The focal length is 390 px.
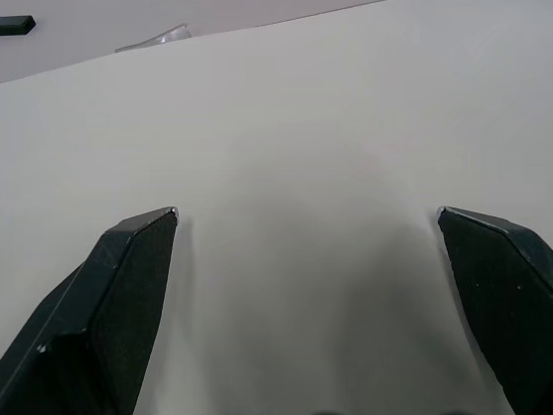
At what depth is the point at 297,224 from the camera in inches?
4.27

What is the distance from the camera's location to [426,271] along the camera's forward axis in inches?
3.89

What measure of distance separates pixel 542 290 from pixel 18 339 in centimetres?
8.3

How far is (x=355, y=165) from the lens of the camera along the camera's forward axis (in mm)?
120

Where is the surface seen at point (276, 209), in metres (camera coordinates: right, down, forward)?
(0.000, 0.001, 0.111)

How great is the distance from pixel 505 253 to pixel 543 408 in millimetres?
26

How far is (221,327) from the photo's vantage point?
0.304 ft

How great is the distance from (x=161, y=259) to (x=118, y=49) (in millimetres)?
136

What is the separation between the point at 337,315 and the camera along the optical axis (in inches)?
3.65

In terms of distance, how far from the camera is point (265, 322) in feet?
0.303

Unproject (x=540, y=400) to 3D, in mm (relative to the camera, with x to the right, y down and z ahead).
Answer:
(43, 32, 64)

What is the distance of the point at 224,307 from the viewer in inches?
3.76

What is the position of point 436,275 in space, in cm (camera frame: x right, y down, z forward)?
(4.0, 1.7, 9.8)

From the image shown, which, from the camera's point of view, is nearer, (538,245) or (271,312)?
(538,245)

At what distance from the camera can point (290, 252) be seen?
4.07 inches

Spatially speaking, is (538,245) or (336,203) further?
(336,203)

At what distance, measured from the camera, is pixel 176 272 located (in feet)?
0.338

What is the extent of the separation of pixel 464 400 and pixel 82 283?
0.079m

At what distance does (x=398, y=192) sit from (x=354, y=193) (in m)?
0.013

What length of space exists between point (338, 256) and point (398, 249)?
0.016m

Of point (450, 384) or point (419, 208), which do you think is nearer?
point (450, 384)
